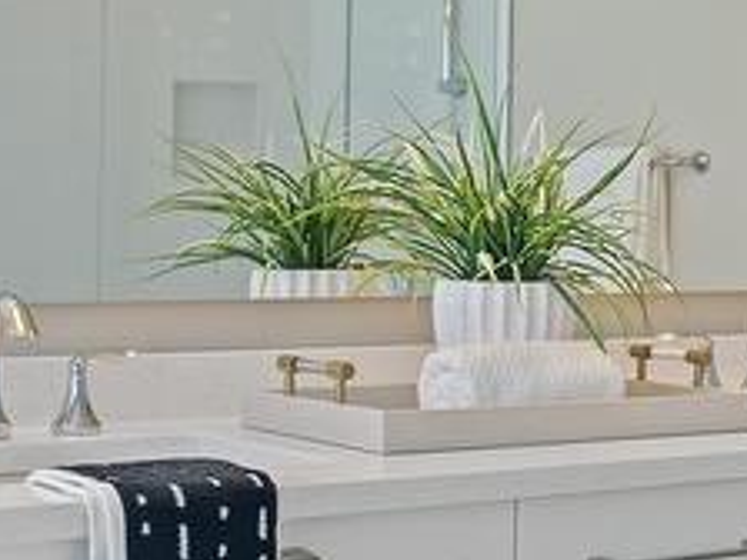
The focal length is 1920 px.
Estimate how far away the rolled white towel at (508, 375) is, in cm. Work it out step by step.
Edges: (417, 381), (625, 372)
True span ≈ 22.0 cm
Span in pixels = √((625 - 417)² + (381 - 372)²) = 208 px
Depth = focal length · true span / span in pixels = 1920 · 22.0 / 208 = 203.1 cm
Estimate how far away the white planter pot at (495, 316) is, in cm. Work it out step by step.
Edges: (430, 314), (574, 314)
True span ≈ 16.5 cm
Span in pixels = 574 - 430 = 144 px
Depth = focal length · true span / span in pixels = 1920 · 16.5 / 144 = 220.0 cm
